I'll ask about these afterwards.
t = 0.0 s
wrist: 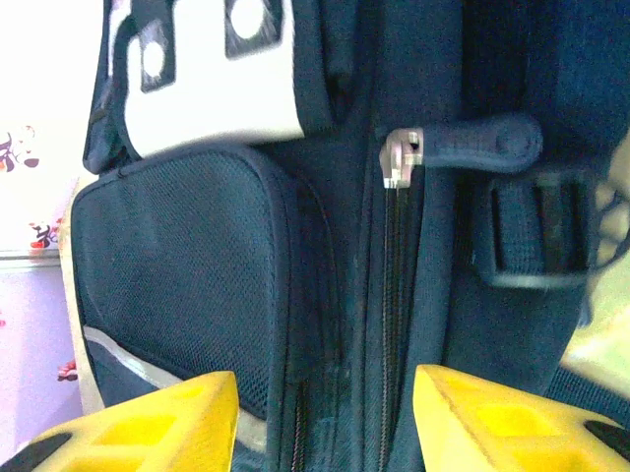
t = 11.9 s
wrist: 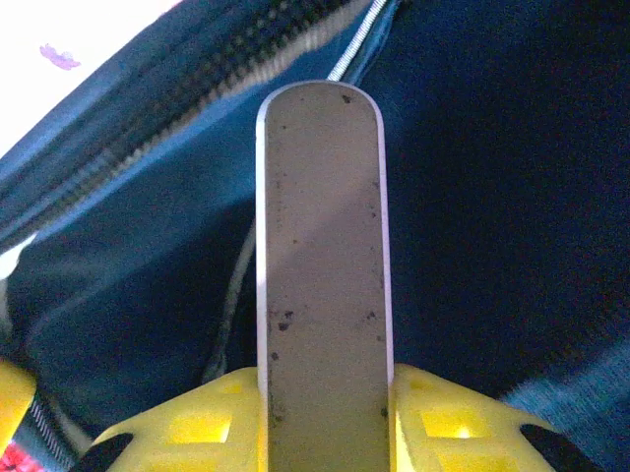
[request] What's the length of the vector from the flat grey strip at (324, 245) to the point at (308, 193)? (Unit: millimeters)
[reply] Around 12 millimetres.
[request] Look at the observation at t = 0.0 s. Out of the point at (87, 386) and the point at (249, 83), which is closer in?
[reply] The point at (249, 83).
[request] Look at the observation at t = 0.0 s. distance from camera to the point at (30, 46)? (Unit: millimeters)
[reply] Around 422 millimetres.
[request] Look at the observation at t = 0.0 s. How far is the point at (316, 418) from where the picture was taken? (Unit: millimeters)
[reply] Around 139 millimetres.
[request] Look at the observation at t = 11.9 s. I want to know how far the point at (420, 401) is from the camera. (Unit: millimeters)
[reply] Around 73 millimetres.
